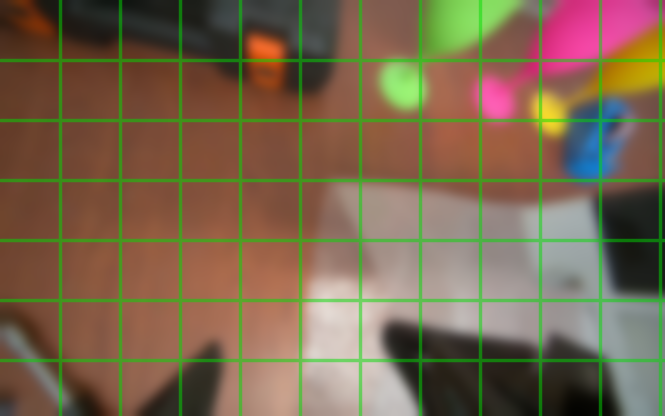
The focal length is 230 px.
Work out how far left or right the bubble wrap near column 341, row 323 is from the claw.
14 mm to the right
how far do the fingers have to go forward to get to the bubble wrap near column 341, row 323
116 mm
